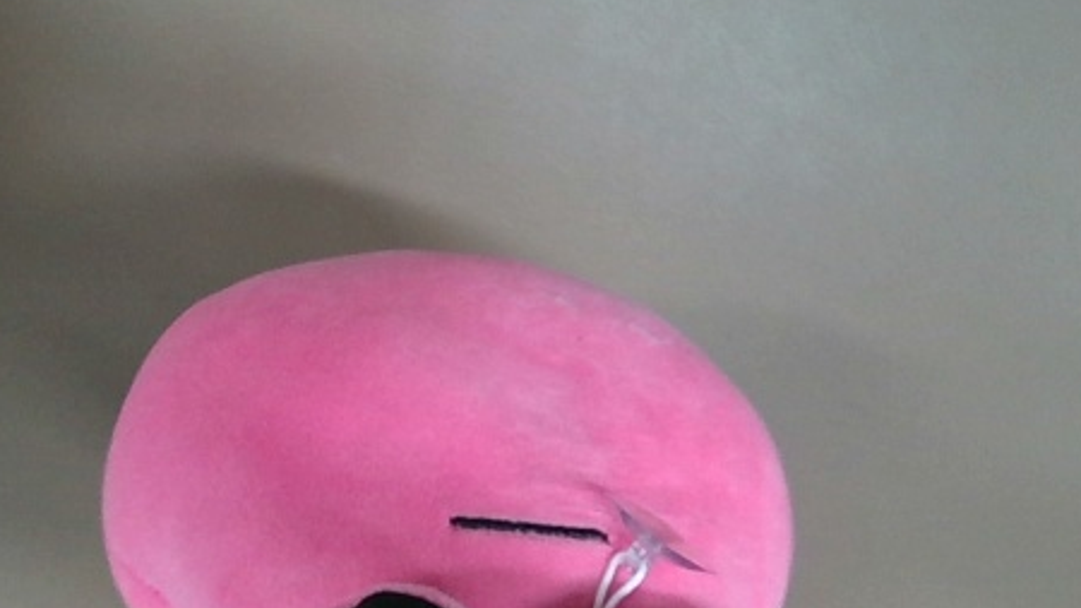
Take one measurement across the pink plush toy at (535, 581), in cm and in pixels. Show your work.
True size ~ 18.3 cm
Endpoints: (111, 559), (782, 595)
Size in the image = sqrt((782 - 111)**2 + (595 - 559)**2) = 672 px
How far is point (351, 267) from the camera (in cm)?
26.8
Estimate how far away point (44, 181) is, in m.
0.421
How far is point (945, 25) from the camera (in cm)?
39.1
